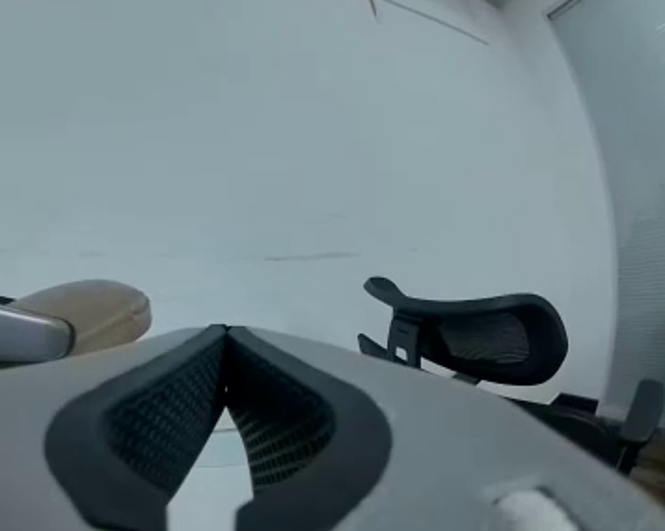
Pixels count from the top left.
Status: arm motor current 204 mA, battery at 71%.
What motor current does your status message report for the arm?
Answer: 204 mA
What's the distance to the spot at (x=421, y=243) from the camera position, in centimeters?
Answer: Roughly 95.0 cm.
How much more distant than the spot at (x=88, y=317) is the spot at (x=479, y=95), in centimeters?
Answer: About 101.6 cm.
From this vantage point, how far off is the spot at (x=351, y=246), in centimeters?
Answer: Depth: 82.3 cm.
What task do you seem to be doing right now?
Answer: No clear task can be made out, as my gripper isn't visibly holding anything and mostly a plain wall is in view.
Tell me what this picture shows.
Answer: It shows a black two-fingered gripper in front of a pale wall, with a black mesh-backed chair off to the right.
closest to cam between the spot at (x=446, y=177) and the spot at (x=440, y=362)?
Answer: That would be the spot at (x=440, y=362).
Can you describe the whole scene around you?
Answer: I'm in a room with a large, plain, pale wall filling most of the view. A black mesh chair is on the right, and a rounded tan object with a silvery part is at the left edge. My dark gripper fingers with ridged, mesh-like inner faces are at the bottom.
